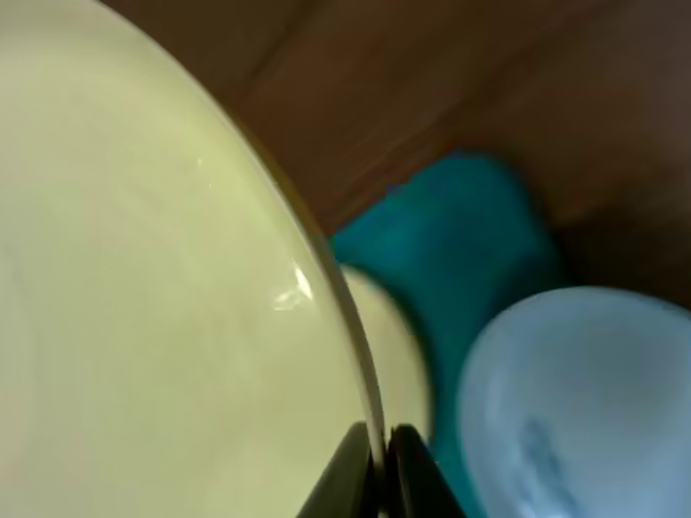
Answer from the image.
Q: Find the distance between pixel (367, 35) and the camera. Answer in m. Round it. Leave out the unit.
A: 0.37
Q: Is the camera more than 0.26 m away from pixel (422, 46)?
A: Yes
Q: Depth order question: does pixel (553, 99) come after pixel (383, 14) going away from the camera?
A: No
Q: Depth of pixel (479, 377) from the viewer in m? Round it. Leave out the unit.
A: 0.30
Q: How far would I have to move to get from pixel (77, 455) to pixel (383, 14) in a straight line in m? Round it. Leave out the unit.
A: 0.33
